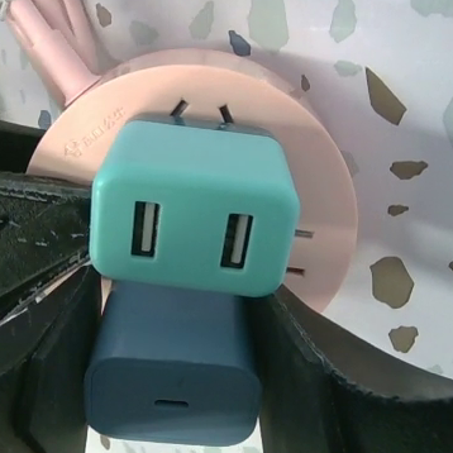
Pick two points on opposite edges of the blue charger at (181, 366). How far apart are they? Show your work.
True span ~ 3.7 cm
Edges: (91, 356), (255, 375)
Apparent span = sqrt((255 - 91)**2 + (375 - 356)**2) = 165 px
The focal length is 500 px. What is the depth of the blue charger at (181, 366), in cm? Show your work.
Depth = focal length * true span / apparent span = 500 * 3.7 / 165 = 11.2 cm
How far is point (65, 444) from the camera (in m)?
0.099
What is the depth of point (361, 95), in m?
0.150
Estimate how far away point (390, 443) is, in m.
0.052
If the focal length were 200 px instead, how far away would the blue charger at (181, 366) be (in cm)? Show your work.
Depth = focal length * true span / apparent span = 200 * 3.7 / 165 = 4.5 cm
